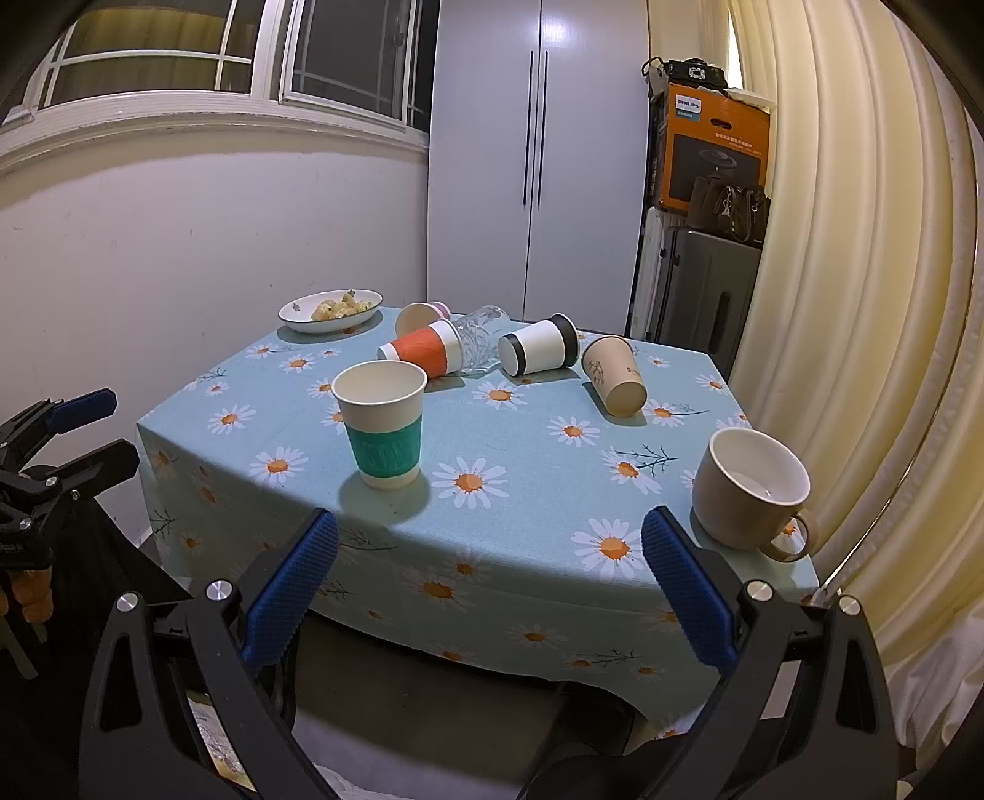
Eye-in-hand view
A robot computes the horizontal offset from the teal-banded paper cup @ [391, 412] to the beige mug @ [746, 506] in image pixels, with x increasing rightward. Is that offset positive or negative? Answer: positive
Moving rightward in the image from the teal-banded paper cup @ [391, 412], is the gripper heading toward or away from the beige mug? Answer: toward
